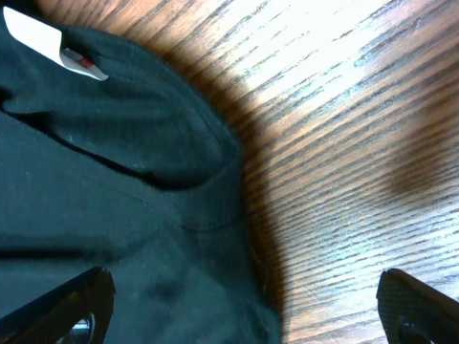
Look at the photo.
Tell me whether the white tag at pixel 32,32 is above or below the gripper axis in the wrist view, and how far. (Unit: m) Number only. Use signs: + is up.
0.070
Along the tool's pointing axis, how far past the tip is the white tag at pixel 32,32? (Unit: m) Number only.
0.067
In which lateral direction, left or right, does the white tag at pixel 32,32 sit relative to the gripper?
left
